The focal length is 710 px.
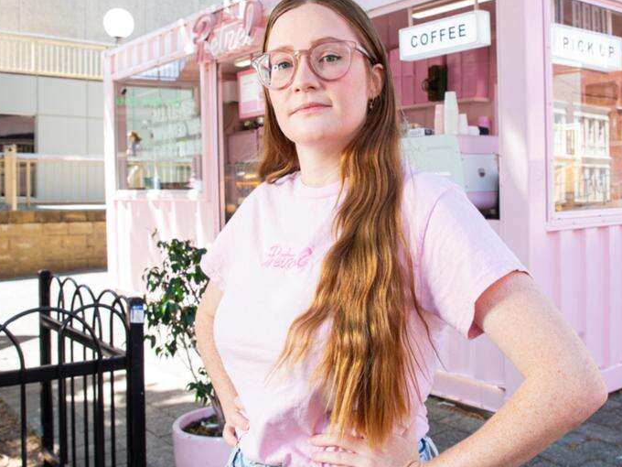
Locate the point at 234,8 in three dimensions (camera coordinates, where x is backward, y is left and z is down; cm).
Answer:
(-732, 78, -230)

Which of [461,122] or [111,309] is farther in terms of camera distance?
[461,122]

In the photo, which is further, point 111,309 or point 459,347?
point 459,347

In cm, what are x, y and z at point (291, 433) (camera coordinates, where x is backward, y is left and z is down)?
(-131, 3, 36)

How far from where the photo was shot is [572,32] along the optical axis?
15.8 ft

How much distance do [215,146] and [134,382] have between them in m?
5.54

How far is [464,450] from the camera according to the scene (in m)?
1.14

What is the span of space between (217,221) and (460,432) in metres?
4.32

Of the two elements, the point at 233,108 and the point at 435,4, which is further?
the point at 233,108

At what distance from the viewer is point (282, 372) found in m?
1.29

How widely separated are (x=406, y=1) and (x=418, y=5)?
0.31ft

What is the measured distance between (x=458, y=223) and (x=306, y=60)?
458 millimetres

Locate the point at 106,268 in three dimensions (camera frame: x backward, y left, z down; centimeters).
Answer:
(-1404, 385, 66)

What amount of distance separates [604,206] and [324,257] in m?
4.39

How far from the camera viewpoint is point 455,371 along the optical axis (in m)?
5.16

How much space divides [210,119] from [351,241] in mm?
7145

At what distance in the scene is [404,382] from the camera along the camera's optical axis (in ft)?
4.04

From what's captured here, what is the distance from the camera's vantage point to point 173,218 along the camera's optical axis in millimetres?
8988

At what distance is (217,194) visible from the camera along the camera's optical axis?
26.8 feet

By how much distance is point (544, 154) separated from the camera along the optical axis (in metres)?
4.58

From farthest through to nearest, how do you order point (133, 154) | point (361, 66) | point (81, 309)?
point (133, 154) → point (81, 309) → point (361, 66)

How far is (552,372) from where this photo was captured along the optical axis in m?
1.05

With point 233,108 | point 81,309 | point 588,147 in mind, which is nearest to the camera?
point 81,309
